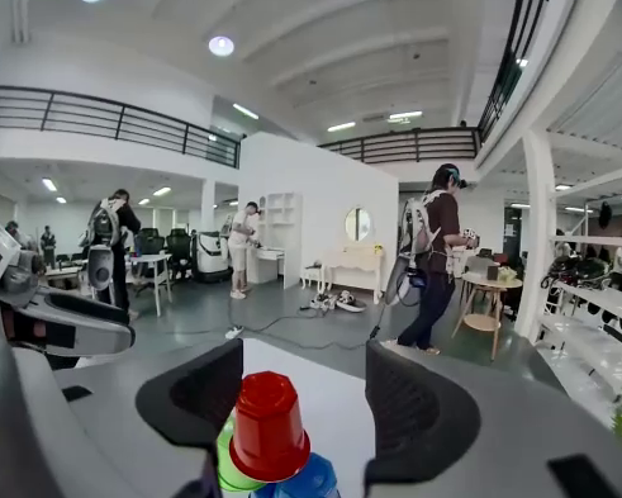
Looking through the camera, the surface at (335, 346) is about 184 centimeters away.
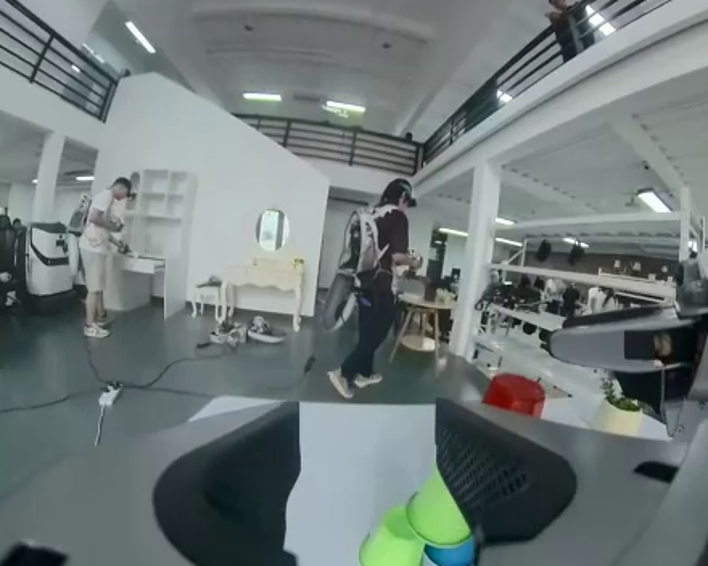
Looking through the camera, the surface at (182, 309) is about 323 centimeters away.
